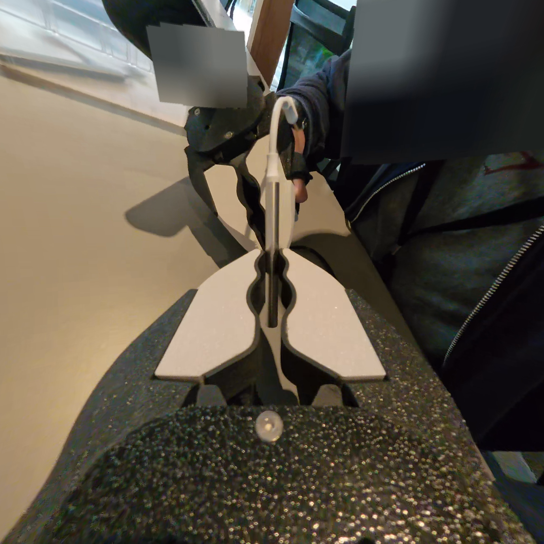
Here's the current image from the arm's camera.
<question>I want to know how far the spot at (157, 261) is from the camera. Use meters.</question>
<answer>about 0.19 meters</answer>
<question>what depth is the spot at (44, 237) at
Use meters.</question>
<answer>about 0.16 meters</answer>
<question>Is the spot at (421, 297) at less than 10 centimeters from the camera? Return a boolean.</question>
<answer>false</answer>
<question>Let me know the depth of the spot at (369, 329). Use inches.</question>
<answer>about 3 inches</answer>
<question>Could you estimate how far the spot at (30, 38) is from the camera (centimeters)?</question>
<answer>about 24 centimeters</answer>
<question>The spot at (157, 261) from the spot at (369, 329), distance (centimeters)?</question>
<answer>about 17 centimeters</answer>
